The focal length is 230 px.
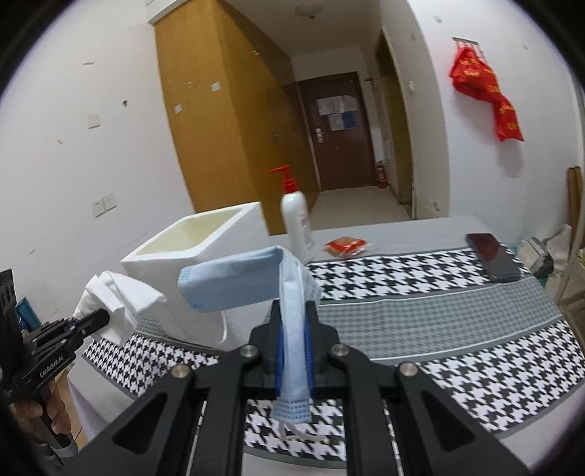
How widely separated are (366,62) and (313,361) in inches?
160.42

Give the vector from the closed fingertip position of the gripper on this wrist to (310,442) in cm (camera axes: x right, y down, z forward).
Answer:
(1.6, 15.6, 3.2)

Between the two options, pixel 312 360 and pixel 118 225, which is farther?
pixel 118 225

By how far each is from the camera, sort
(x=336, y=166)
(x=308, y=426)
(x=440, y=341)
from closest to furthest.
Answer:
(x=308, y=426)
(x=440, y=341)
(x=336, y=166)

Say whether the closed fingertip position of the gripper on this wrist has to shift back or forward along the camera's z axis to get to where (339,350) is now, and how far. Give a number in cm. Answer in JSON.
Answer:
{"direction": "back", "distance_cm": 5.1}

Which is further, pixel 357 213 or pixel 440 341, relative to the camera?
pixel 357 213

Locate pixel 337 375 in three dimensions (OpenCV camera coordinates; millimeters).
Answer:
(16, 44, 69)

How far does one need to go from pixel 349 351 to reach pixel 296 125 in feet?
10.657

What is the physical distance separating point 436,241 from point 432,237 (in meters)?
0.017

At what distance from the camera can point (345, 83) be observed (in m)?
2.886

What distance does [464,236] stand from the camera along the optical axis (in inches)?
15.68

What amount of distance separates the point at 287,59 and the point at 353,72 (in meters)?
1.102

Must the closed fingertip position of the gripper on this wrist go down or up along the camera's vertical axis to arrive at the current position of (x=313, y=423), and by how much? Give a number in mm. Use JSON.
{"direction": "down", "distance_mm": 143}

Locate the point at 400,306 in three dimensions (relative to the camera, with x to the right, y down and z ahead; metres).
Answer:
(0.159, 0.084, 0.296)

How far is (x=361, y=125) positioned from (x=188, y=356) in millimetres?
3886

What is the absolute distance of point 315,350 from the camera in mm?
79

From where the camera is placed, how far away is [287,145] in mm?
2332

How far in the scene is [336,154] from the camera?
356.1 centimetres

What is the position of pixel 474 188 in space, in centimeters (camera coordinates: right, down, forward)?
(111.3, -37.6, 100.2)

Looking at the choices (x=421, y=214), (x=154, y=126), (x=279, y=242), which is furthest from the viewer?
(x=421, y=214)

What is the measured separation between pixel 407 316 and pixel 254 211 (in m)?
0.272

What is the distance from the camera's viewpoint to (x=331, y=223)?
101.85 inches

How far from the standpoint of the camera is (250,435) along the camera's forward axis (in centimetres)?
17.5

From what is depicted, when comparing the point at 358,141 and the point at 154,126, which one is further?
the point at 358,141

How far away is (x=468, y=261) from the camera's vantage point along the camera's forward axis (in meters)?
0.331

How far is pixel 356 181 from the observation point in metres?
3.705

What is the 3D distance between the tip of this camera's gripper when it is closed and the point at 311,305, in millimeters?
25
